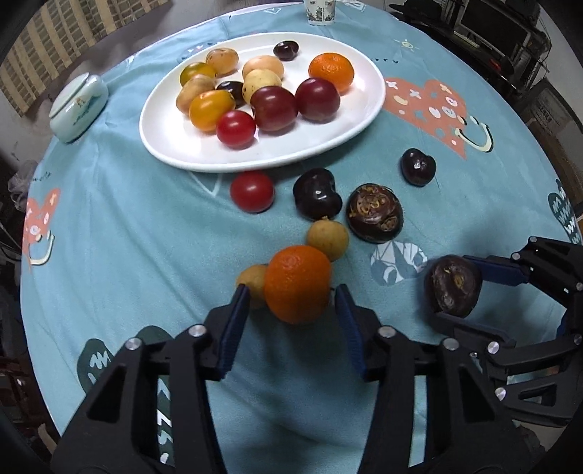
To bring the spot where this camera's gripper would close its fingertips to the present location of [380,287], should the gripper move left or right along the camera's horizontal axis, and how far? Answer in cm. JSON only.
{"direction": "right", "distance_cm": 6.2}

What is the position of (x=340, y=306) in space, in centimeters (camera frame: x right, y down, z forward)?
(2.4, 3.6, 10.2)

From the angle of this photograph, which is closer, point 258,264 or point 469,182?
point 258,264

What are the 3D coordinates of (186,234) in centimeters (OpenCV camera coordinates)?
(-8.1, 0.3, 16.0)

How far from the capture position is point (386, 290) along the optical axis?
0.141 m

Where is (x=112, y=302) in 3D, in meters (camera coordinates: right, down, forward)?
(-0.155, 0.061, 0.141)

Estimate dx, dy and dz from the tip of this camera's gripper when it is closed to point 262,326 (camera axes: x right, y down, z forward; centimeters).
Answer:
(-1.8, 2.7, 0.4)

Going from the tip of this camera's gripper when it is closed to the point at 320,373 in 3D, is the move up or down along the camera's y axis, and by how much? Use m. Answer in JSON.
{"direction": "down", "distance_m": 0.057}

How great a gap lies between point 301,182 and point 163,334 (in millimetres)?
150

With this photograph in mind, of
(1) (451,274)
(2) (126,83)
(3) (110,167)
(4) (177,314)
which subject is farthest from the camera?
(2) (126,83)

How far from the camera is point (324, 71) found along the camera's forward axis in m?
0.170

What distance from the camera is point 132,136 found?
201mm

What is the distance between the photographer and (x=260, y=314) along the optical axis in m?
0.138

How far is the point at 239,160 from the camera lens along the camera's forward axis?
0.167 m

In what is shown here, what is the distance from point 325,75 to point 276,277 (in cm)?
18.4

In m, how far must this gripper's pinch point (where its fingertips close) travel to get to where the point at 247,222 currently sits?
0.060

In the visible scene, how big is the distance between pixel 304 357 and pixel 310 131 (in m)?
0.175

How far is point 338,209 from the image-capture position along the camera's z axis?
0.147 metres

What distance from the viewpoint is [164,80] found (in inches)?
7.64

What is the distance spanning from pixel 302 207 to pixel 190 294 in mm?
99

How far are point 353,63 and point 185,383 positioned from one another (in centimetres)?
29.9

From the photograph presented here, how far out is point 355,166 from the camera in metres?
0.172

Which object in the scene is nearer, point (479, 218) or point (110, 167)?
point (479, 218)

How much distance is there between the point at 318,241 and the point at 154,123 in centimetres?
20.0

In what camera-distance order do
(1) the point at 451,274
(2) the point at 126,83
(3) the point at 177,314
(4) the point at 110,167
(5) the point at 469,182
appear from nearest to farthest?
(1) the point at 451,274, (3) the point at 177,314, (5) the point at 469,182, (4) the point at 110,167, (2) the point at 126,83

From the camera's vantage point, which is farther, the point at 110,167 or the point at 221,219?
the point at 110,167

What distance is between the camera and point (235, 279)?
0.147m
